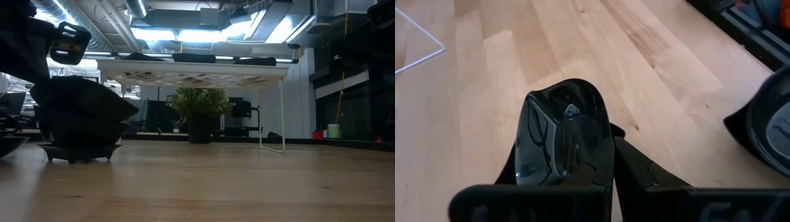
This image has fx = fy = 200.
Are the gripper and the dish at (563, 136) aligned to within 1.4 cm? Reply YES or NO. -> NO
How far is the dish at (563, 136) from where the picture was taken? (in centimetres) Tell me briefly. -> Estimated at 13.3 cm.
